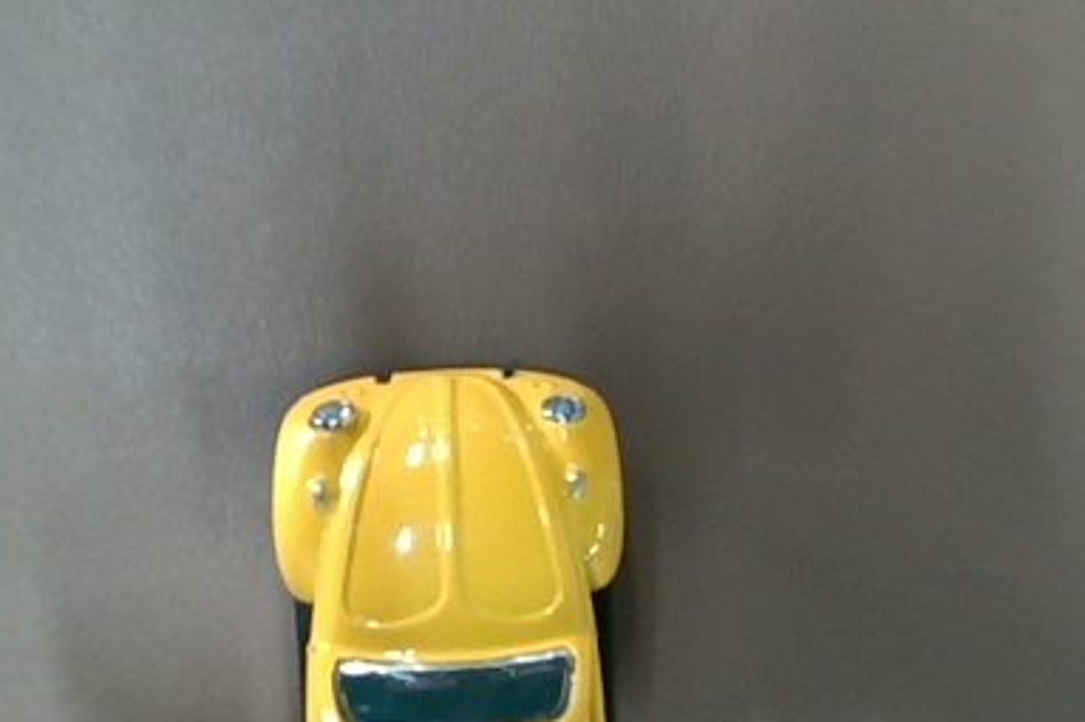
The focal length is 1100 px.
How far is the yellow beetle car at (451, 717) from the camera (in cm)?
13.0
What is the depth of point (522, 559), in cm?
13.2
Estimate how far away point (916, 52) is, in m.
0.159
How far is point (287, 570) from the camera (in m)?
0.139
